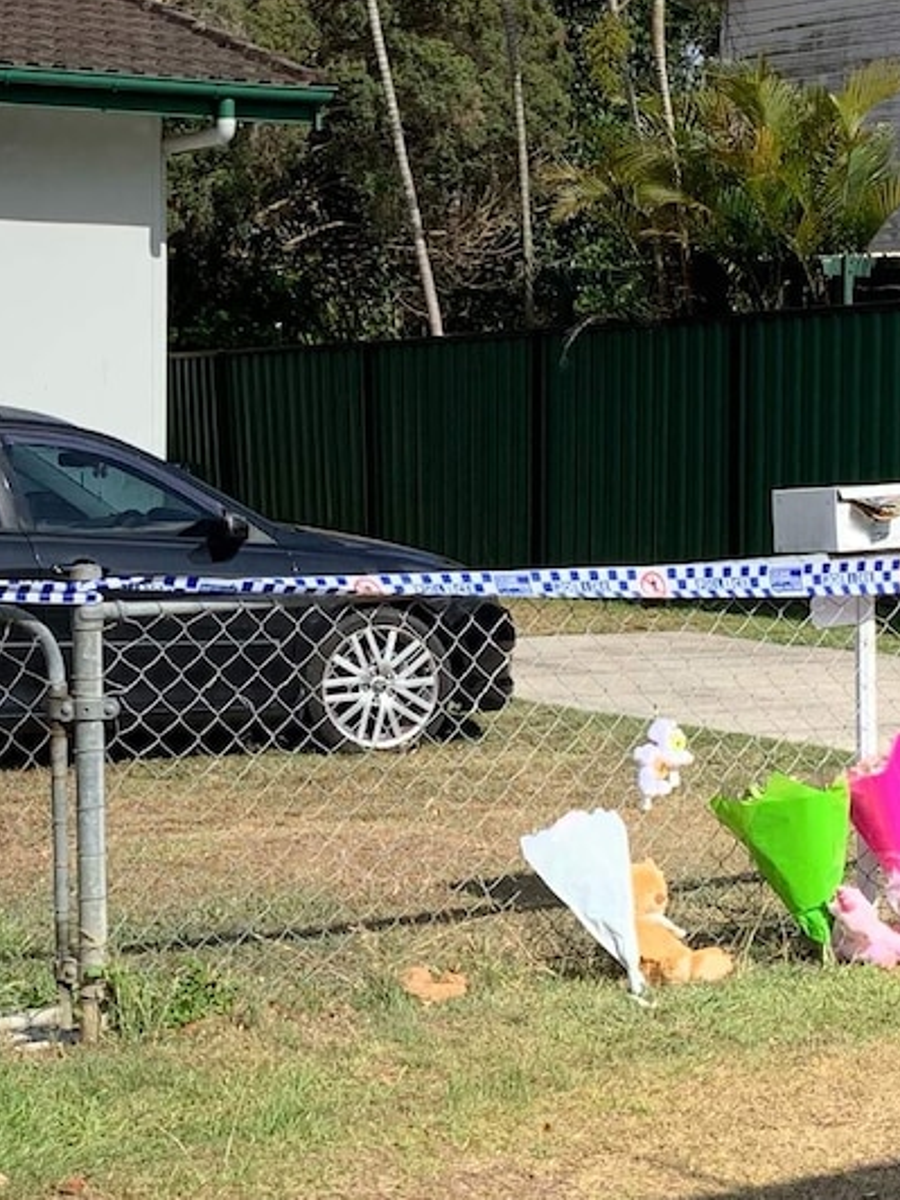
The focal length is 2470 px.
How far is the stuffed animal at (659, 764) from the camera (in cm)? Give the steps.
Endpoints: (685, 734), (640, 807)
Physical span ≈ 23.7 cm
Span in the image = sqrt((685 - 640)^2 + (807 - 734)^2) = 86 px
Distance from the camera = focal length * physical span / span in the image = 2470 * 23.7 / 86 = 680.7 cm
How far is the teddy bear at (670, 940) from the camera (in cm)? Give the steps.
Endpoints: (630, 867), (724, 979)
Physical span ≈ 38.3 cm
Span in the image = sqrt((724 - 630)^2 + (979 - 867)^2) = 146 px
Distance from the camera = focal length * physical span / span in the image = 2470 * 38.3 / 146 = 648.0 cm
